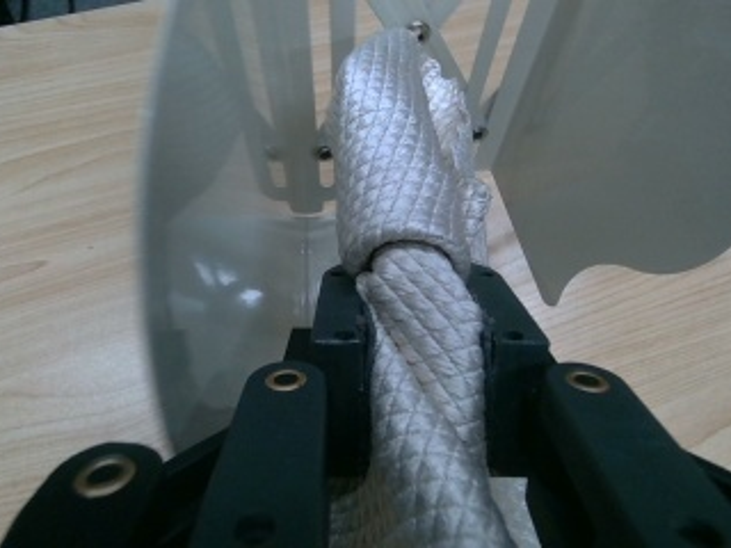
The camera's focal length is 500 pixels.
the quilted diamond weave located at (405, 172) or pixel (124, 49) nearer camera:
The quilted diamond weave located at (405, 172).
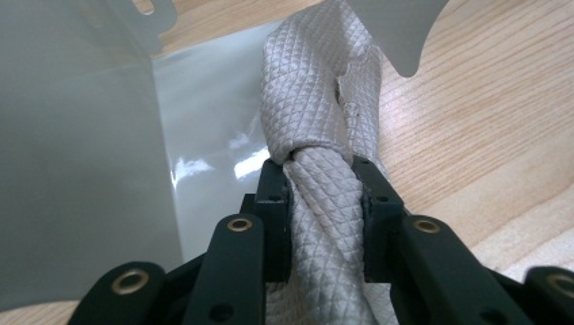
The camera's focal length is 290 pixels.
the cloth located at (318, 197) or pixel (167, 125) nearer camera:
The cloth located at (318, 197).
